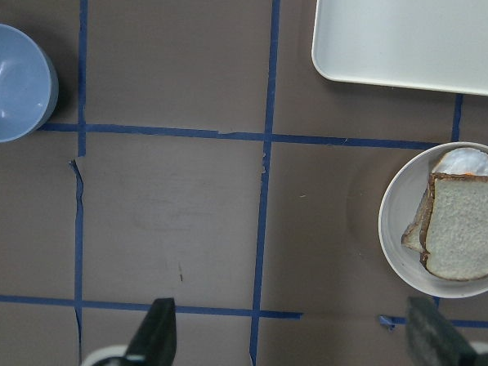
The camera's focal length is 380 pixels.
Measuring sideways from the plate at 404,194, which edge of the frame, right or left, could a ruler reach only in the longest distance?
left

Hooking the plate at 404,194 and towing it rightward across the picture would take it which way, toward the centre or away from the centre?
away from the centre

